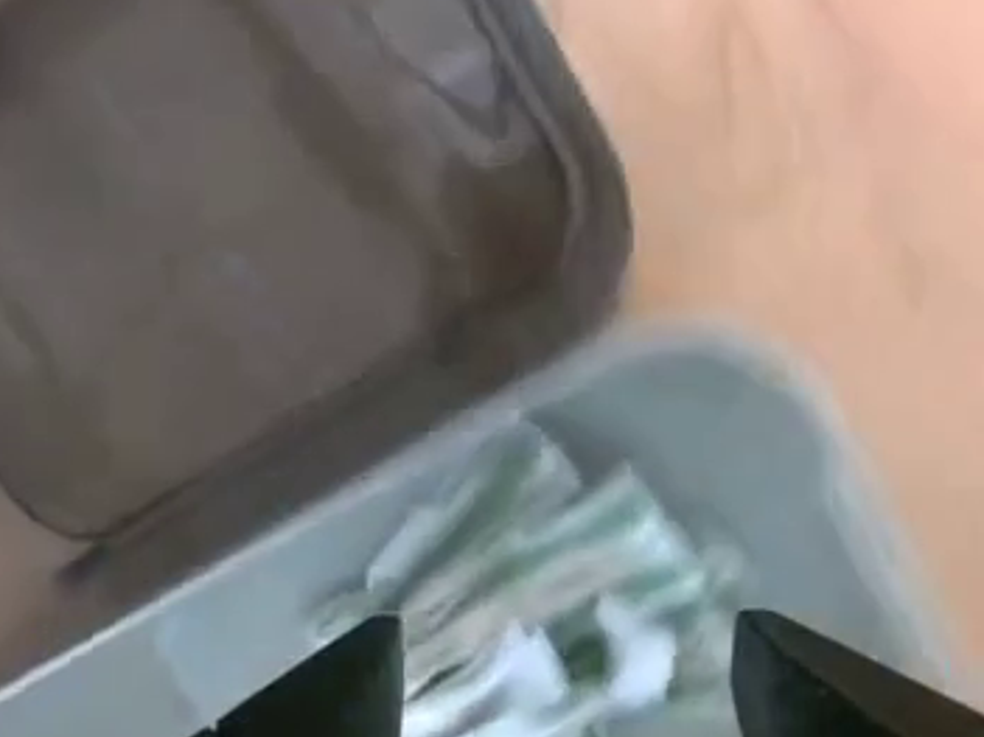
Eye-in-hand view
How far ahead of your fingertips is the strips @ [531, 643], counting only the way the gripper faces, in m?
0.108 m.

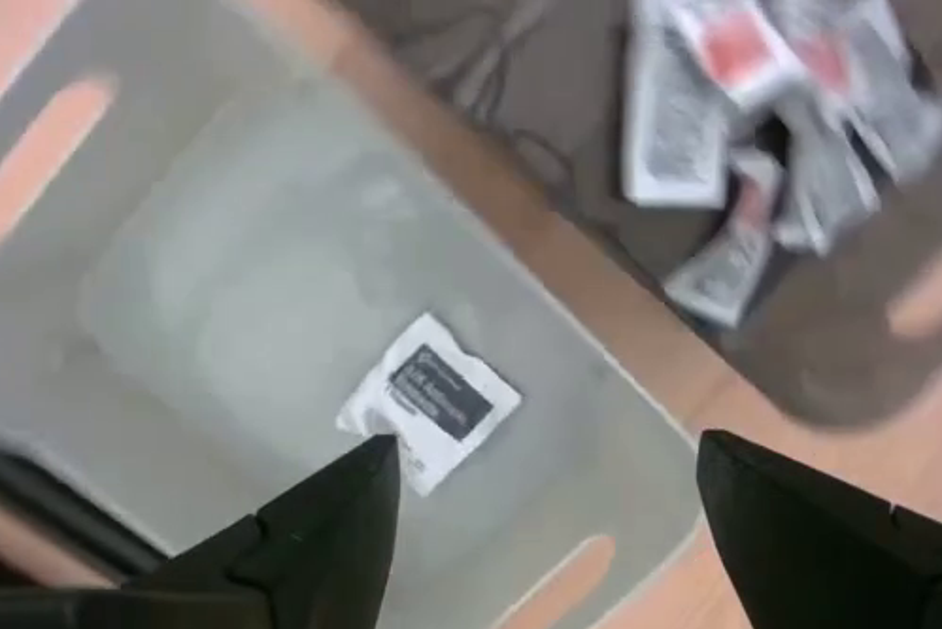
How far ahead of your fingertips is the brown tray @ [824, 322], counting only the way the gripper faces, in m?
0.126 m.

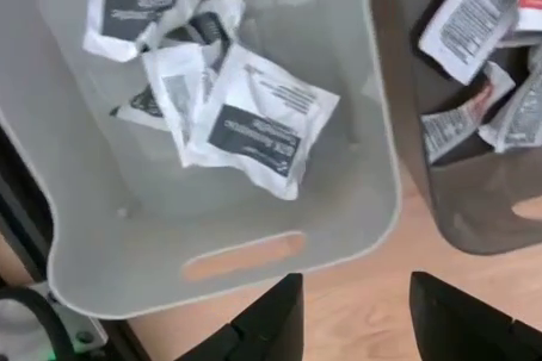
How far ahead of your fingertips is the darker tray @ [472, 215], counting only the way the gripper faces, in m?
0.068 m.

